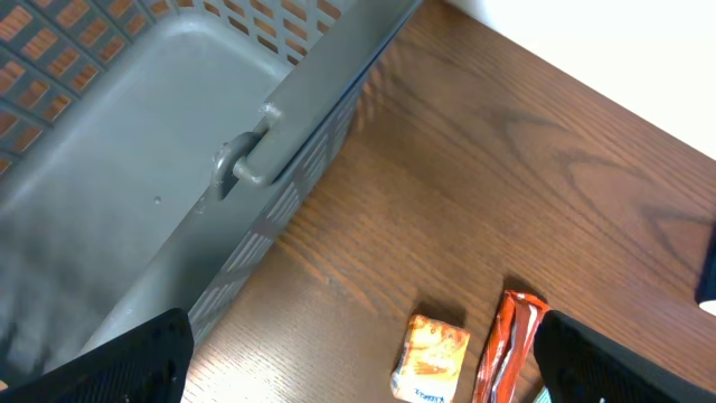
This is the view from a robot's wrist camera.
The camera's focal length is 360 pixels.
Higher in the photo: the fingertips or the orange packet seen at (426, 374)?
the fingertips
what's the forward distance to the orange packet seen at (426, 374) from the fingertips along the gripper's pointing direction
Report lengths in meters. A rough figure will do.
0.15
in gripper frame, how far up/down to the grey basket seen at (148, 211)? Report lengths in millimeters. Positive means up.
-76
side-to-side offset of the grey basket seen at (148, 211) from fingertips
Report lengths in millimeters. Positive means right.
-188
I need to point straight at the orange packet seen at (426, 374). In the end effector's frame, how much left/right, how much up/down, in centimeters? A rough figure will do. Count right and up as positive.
6, -21
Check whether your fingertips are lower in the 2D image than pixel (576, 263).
yes
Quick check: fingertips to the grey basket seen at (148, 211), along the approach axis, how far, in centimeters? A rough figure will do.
21
